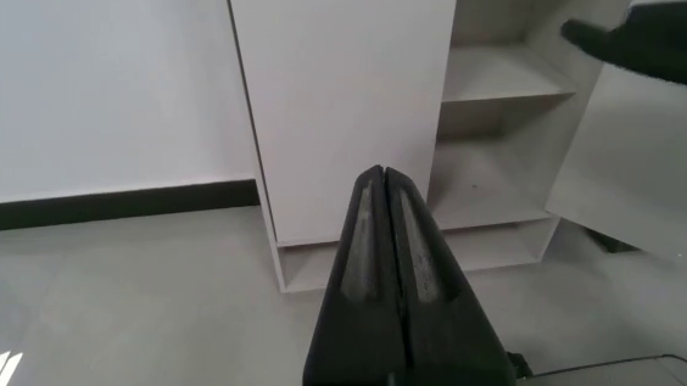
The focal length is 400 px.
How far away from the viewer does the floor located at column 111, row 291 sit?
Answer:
0.635 m
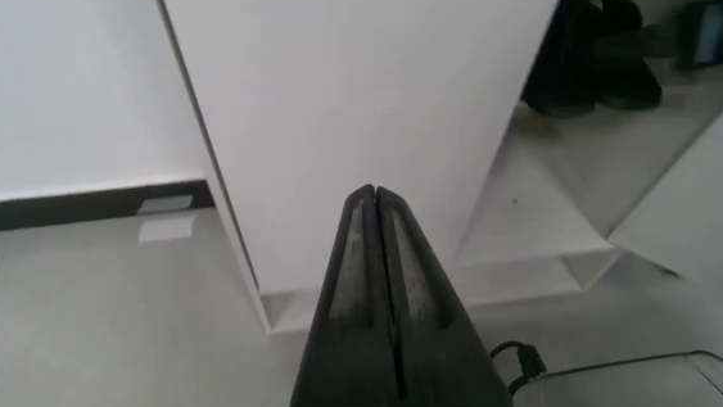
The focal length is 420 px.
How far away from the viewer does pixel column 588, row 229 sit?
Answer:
0.521 m
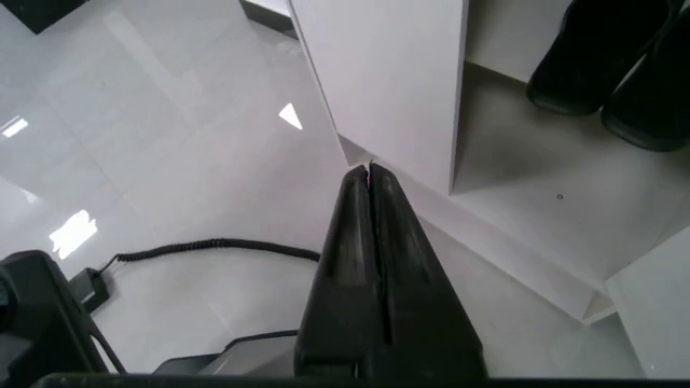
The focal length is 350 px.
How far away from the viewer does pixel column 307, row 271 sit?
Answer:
0.651 m
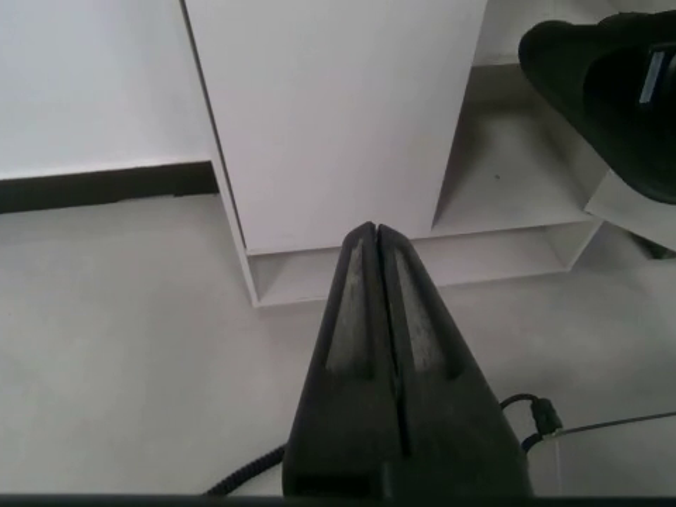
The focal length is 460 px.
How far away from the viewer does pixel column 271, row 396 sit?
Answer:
0.541 m
